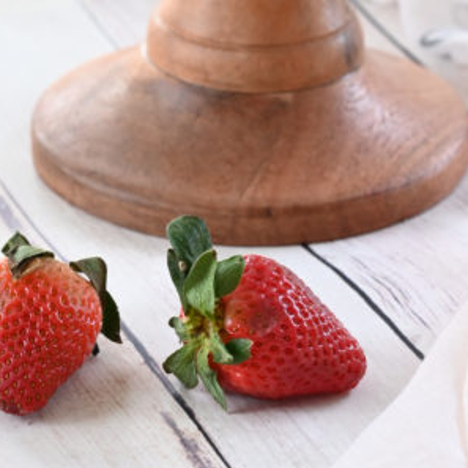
- How much distance separates the camera from the red ripe strawberry @ (252, 325)? Roughly is fine. Say it as you would aloud.
- eighty-five centimetres
- At what distance from the camera does pixel (30, 218) appear? Roughly is fine. Say it as you would aloud.
- ninety-six centimetres
- What distance separates pixel (73, 170) from the camera? Roughly is fine. Say it as you would aloud.
- ninety-seven centimetres
- Can you tell how far pixel (144, 118) is from the camera? Roughly is fine. Say it as you would aloud.
- ninety-nine centimetres
